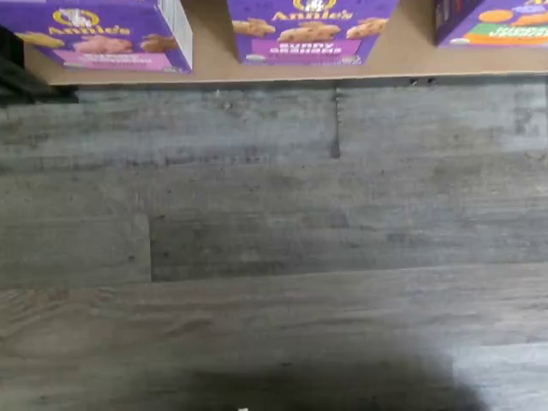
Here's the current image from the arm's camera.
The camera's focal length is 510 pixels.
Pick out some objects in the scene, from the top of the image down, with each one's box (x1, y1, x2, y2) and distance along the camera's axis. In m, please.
- purple snack box: [228, 0, 399, 65]; 0.472 m
- purple snack box: [0, 0, 193, 73]; 0.443 m
- brown cardboard shelf: [26, 0, 548, 85]; 0.581 m
- purple snack box: [435, 0, 548, 47]; 0.502 m

